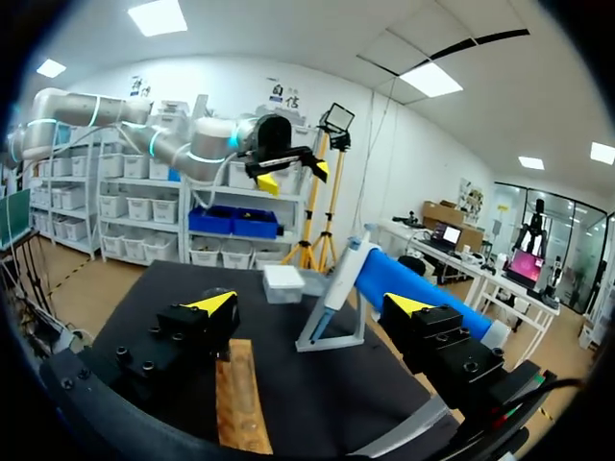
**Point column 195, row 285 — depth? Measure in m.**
0.53

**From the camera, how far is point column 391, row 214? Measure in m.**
2.87

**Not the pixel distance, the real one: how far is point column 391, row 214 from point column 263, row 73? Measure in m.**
2.63

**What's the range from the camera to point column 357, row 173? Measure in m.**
2.54

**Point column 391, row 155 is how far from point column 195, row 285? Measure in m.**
2.87

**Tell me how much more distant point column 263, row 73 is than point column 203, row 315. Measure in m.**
1.84

